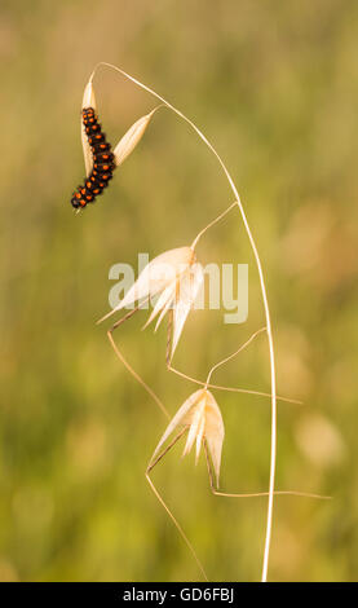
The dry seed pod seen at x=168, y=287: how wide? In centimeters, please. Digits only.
1.4
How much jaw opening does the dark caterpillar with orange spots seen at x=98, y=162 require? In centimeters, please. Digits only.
0.5
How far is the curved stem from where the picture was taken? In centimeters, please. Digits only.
22.0
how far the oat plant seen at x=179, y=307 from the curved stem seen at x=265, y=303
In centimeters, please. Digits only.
3.2
